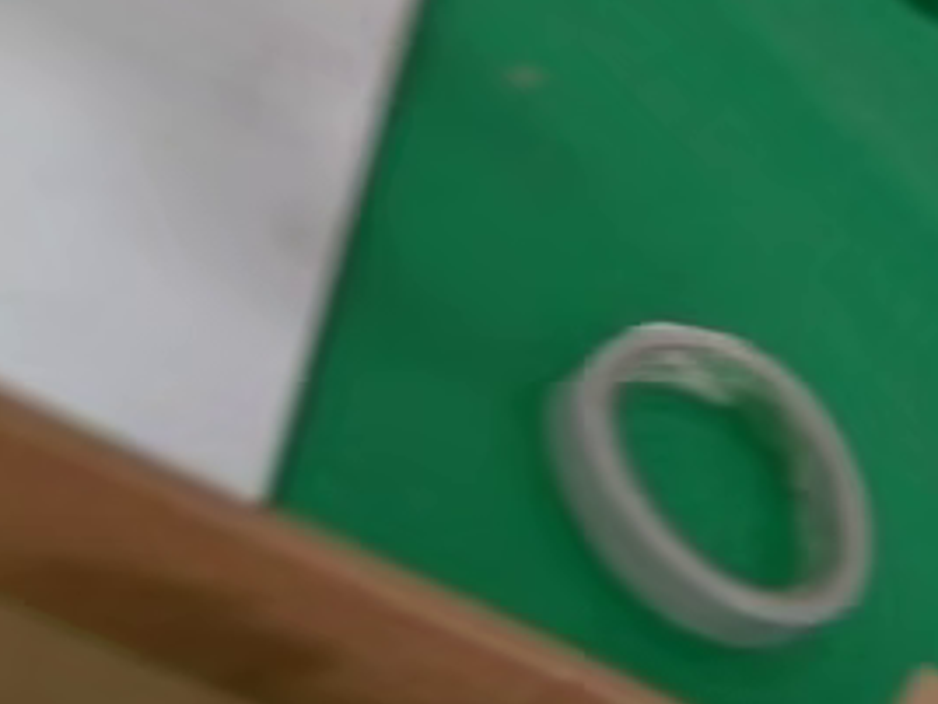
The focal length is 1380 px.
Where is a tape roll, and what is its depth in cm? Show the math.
Location: (747, 614)
Edge pixels: (635, 329), (790, 639)
Size in pixels = √((790 − 635)² + (639 − 329)²) = 347 px
Actual size ≈ 9.0 cm
Depth = focal length × actual size ÷ size in pixels = 1380 × 9.0 ÷ 347 = 35.8 cm
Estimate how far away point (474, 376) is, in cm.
35.2
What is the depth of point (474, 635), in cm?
23.7
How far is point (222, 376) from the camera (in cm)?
31.0
